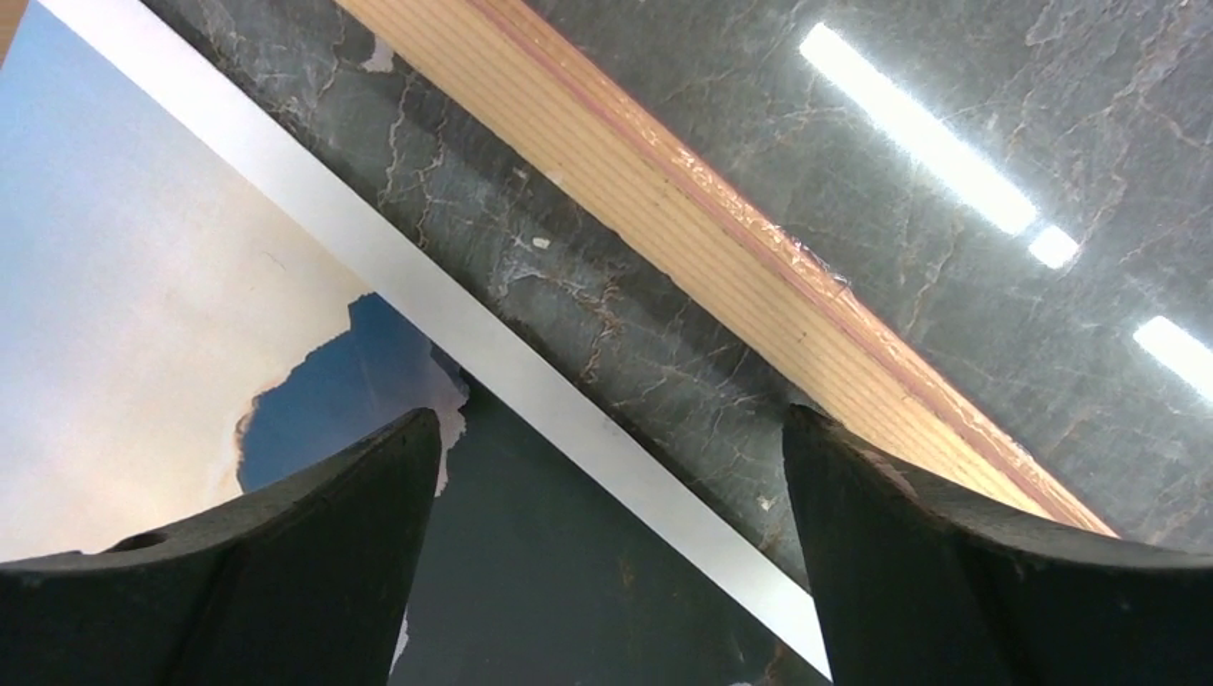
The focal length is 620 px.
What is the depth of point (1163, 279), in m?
0.13
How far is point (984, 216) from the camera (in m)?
0.13
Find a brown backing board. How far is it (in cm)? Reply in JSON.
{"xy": [478, 43], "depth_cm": 12.5}
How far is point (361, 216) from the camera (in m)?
0.14
